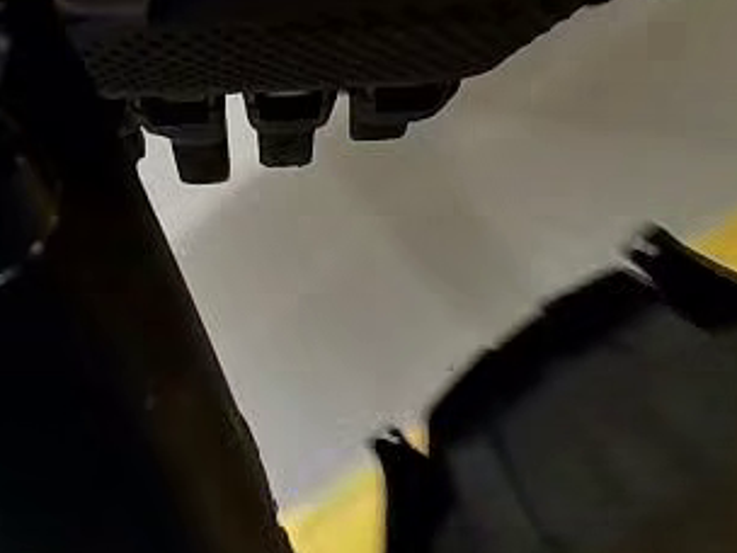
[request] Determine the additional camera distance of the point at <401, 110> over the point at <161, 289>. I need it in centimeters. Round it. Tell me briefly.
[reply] The difference in camera distance, the point at <401, 110> minus the point at <161, 289>, is 6 centimeters.
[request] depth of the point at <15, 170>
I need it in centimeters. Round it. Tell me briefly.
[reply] In camera coordinates, the point at <15, 170> has a depth of 5 centimeters.
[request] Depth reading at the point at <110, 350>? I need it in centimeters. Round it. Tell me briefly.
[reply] Along the camera's viewing axis, the point at <110, 350> is 6 centimeters out.
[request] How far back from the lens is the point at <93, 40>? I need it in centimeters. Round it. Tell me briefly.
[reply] Measured from the camera, the point at <93, 40> is 6 centimeters away.
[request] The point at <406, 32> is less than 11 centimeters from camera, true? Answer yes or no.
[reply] Yes.
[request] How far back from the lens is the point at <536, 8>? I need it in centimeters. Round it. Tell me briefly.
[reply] Along the camera's viewing axis, the point at <536, 8> is 7 centimeters out.
